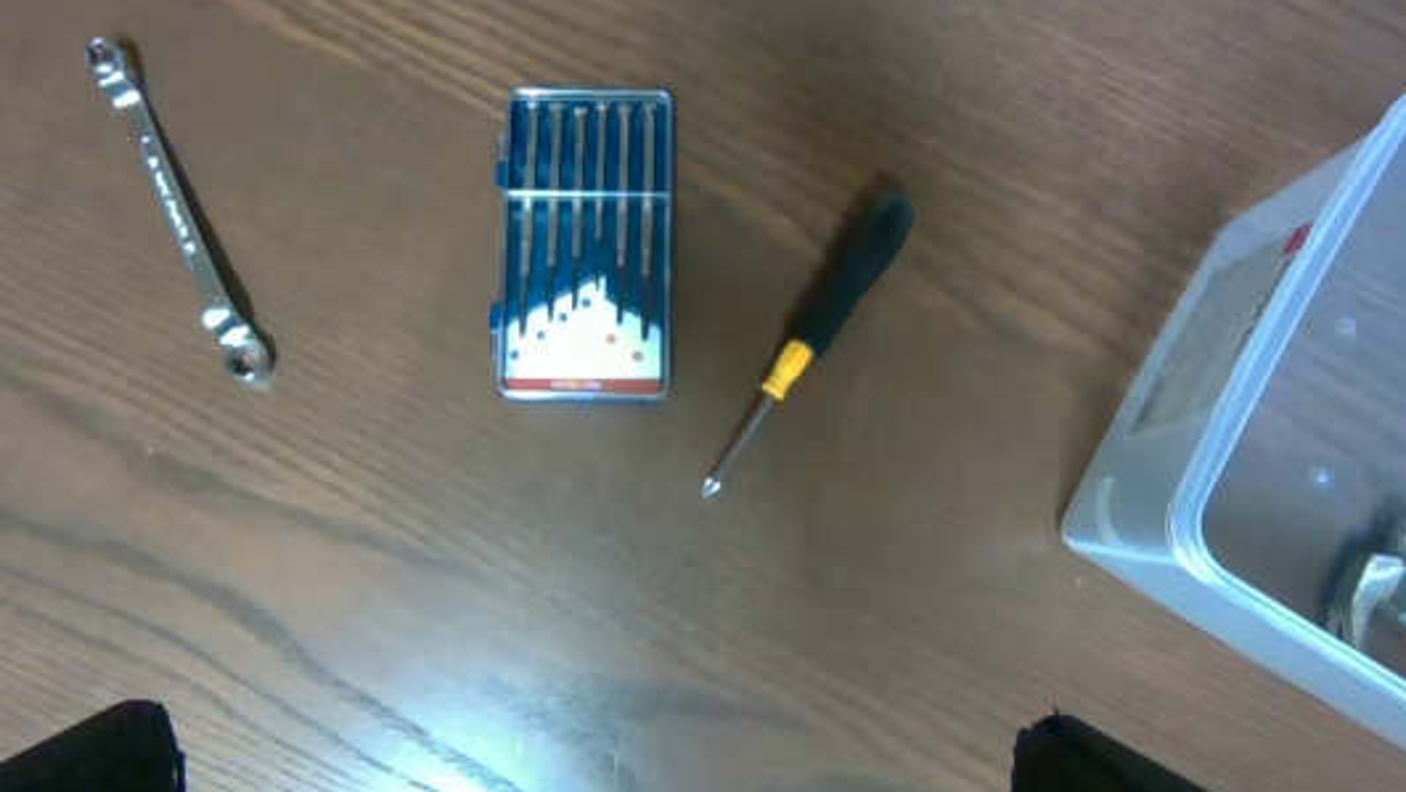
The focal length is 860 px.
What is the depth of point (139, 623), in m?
0.357
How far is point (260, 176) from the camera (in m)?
0.375
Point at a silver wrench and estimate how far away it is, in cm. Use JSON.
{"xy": [250, 361], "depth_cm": 36.5}
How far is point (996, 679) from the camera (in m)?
0.351
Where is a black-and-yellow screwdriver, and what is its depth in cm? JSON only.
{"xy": [872, 242], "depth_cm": 36.6}
